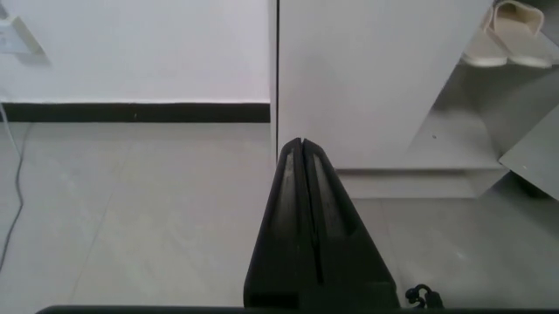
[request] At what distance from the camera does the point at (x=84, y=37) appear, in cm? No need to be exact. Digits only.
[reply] 68
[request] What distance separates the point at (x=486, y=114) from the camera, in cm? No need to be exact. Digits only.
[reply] 69
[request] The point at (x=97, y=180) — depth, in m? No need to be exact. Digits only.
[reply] 0.77
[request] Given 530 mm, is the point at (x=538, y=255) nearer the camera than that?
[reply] no
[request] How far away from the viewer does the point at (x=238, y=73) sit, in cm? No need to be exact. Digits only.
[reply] 77
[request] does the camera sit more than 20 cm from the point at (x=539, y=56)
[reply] yes
